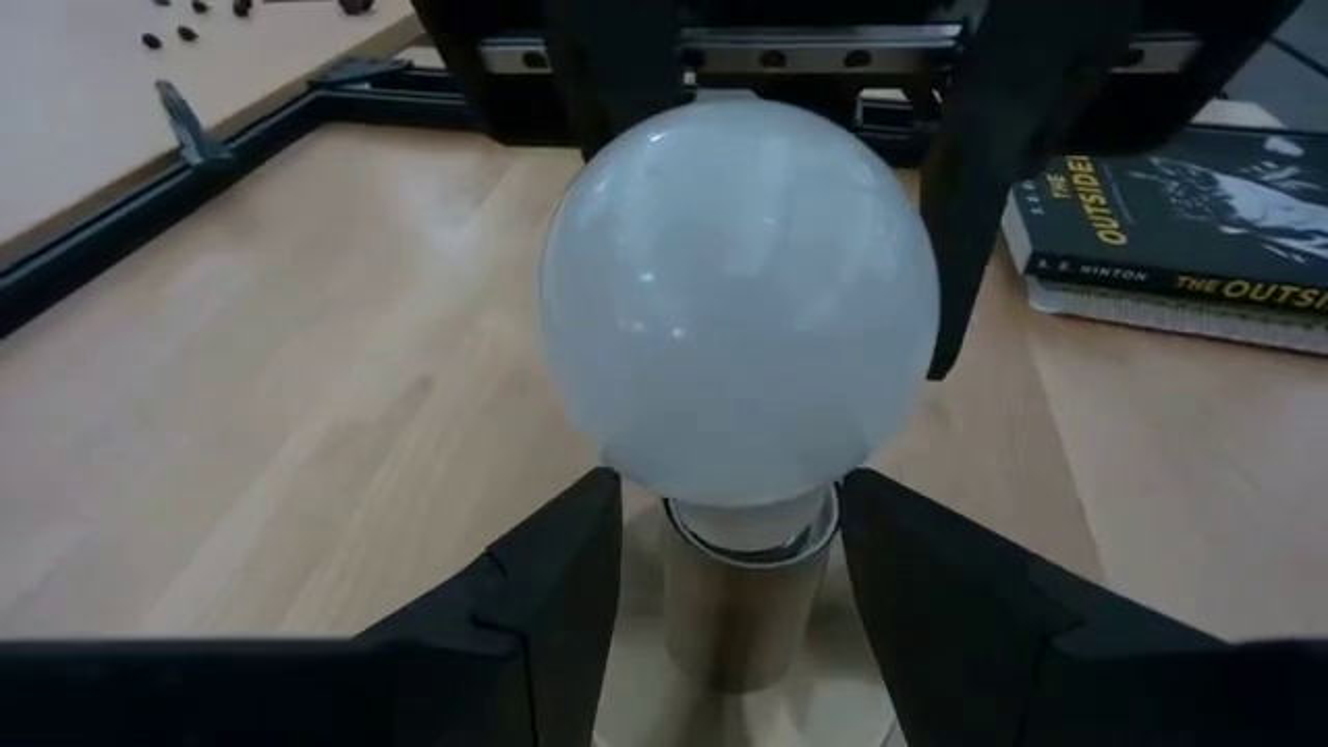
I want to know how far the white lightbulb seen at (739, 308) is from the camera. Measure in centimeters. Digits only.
8.5

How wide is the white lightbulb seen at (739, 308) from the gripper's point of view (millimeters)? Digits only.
57

